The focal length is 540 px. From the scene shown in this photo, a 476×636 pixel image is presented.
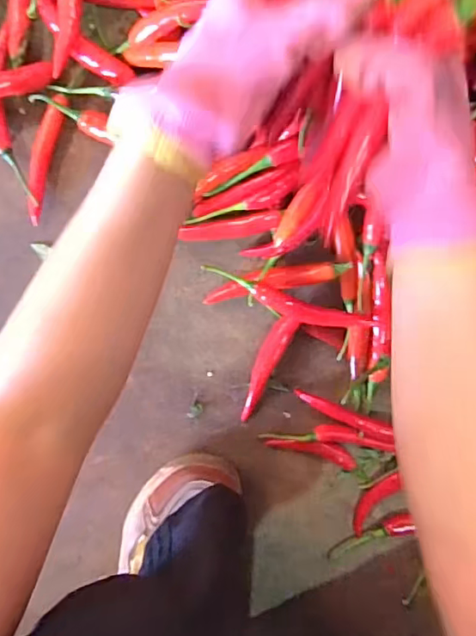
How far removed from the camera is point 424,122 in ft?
0.863

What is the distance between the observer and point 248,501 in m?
0.538

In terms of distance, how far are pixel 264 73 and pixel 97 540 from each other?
18.11 inches

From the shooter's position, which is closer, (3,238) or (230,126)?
(230,126)

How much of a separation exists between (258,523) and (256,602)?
0.083 meters

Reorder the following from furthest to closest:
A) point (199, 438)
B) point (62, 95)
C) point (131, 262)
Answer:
point (199, 438)
point (62, 95)
point (131, 262)

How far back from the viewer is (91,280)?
0.276 m

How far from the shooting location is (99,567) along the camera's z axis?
1.773ft

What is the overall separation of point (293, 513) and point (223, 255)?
0.872ft

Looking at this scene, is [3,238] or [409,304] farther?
[3,238]

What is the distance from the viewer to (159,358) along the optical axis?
506 millimetres

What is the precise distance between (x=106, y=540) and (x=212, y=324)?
9.36 inches

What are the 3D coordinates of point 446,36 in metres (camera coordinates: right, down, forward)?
(0.104, -0.141, 0.263)

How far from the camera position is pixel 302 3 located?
0.259 metres

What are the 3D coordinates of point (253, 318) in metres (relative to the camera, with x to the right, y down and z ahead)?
(0.015, 0.001, 0.510)

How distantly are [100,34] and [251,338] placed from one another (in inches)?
11.86

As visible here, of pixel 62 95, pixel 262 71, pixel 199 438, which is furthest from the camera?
pixel 199 438

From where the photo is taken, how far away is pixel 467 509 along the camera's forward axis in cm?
28.2

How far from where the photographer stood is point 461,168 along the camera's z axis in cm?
27.3

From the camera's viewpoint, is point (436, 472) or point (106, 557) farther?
point (106, 557)

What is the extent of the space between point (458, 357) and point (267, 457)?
0.923 ft

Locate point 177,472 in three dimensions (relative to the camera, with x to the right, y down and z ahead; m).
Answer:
(-0.055, 0.142, 0.500)

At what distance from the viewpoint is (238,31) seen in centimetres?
26.3
